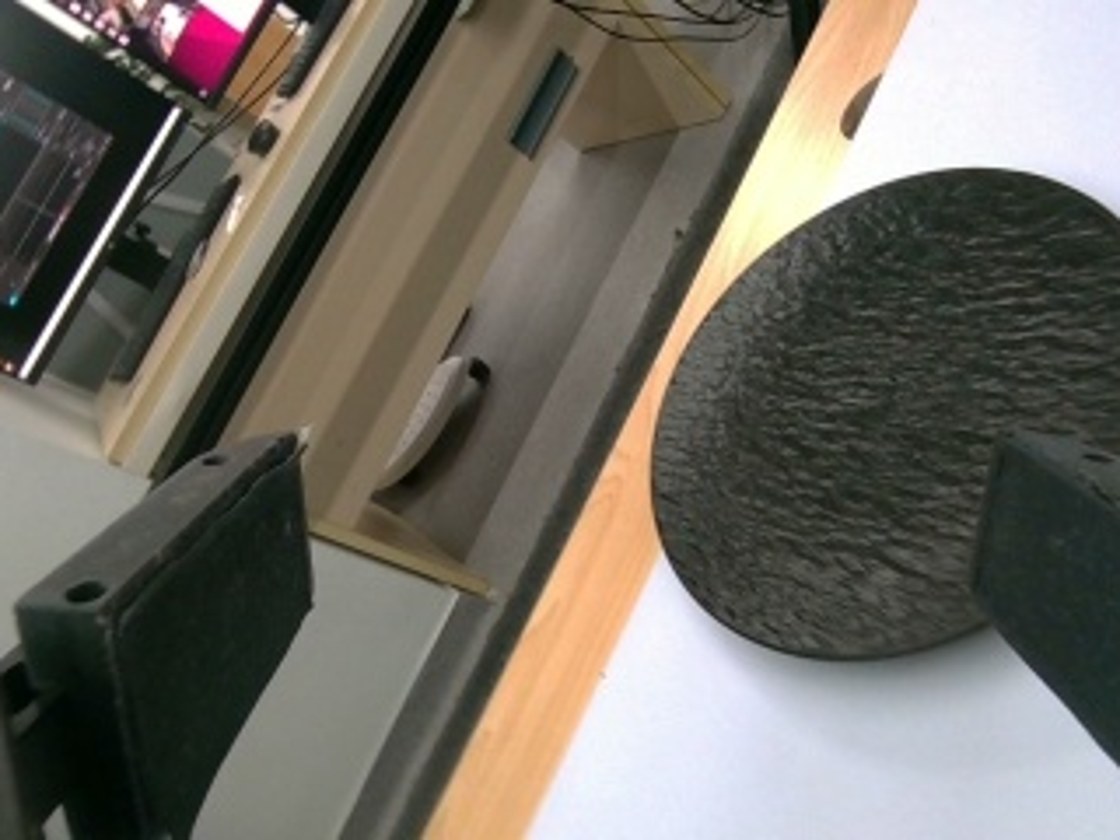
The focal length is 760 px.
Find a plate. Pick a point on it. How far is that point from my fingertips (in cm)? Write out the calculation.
Where the fingertips would meet: at (621, 469), depth ≈ 11.4 cm
Plate: at (911, 404), depth ≈ 29.5 cm
Ahead = object depth - fingertip depth = 29.5 - 11.4 = 18.1 cm
Right of the fingertips ≈ 12.9 cm
Down from the fingertips ≈ -1.3 cm
Distance = √(ahead² + right² + down²) = √(18.1² + 12.9² + (-1.3)²) = 22.3 cm
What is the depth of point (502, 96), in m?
1.370
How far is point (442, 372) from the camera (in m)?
1.867
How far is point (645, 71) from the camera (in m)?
1.599
